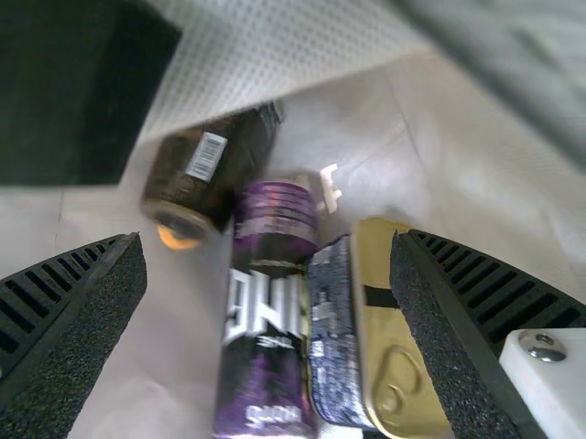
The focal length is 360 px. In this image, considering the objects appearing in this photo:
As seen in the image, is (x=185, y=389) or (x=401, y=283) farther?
(x=185, y=389)

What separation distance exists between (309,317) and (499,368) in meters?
0.135

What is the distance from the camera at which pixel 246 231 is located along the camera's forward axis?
216 mm

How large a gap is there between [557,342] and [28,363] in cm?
9.2

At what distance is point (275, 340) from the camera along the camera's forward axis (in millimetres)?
182

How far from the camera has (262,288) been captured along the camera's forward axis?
0.642 feet

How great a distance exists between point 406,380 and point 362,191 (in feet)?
0.492

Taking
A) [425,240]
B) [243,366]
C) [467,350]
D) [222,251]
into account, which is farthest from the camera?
[222,251]

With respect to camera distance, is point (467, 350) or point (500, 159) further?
point (500, 159)

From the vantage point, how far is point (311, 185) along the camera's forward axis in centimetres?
28.6

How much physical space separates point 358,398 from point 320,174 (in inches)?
6.97

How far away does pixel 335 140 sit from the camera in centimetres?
30.1

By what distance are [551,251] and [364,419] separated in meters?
0.177

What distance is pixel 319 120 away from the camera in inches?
12.31

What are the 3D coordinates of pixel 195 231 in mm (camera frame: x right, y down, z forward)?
(-66, 9, 243)

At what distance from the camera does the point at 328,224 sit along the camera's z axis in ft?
0.887

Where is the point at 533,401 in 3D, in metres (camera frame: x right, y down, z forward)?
(0.037, 0.028, 0.055)

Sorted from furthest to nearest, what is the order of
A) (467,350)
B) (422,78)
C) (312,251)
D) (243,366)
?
(422,78), (312,251), (243,366), (467,350)

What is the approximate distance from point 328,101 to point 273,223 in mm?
157

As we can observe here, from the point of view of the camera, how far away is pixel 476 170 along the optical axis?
27.0 cm

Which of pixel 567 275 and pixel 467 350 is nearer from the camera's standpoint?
pixel 467 350

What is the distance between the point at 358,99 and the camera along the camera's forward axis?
1.035 ft

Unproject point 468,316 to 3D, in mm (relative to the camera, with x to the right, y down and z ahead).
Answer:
(36, 20, 74)
